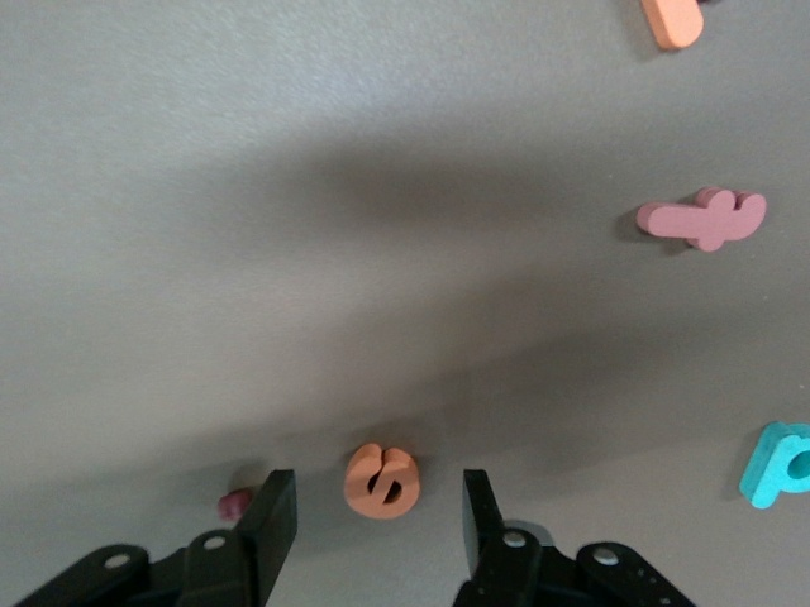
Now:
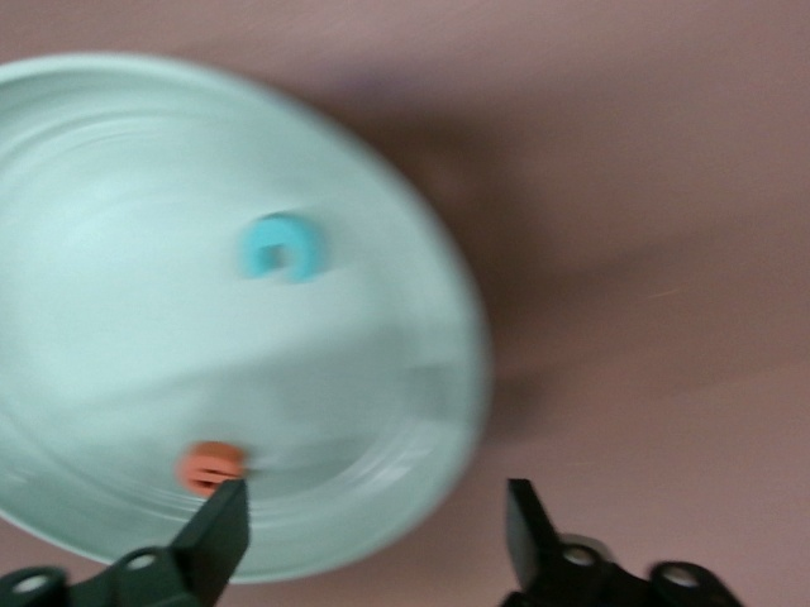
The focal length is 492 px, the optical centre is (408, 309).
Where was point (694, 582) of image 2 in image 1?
on the gripper
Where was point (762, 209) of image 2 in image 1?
[54, 393]
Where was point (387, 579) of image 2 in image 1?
out of view
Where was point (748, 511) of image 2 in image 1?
out of view
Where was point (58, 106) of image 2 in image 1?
out of view
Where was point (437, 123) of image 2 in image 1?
out of view
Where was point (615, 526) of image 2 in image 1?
out of view
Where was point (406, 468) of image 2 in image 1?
out of view
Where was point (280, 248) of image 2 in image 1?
out of view
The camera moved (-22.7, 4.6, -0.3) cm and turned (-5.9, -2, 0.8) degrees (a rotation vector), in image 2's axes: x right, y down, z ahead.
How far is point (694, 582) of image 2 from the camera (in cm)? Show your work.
Match in image 1: it moves with the camera, so can't triangulate
Estimated depth ≈ 9.6 cm
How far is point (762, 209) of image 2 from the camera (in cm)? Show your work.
Match in image 1: (54, 393)
Lens distortion: small
With the camera's turn undone = (54, 393) rotated by (5.9, 2, -0.8) degrees = (84, 345)
Shift in x = 84 − 762 = -678 px
Pixels from centre = 84 − 408 = -324 px
Depth = (focal length × move right − pixels from centre × move ahead) / shift = (492 × (-22.7) − (-324) × (-0.3)) / (-678) = (-11168.4 − 97.2) / (-678) = -11265.6 / (-678) = 16.6 cm
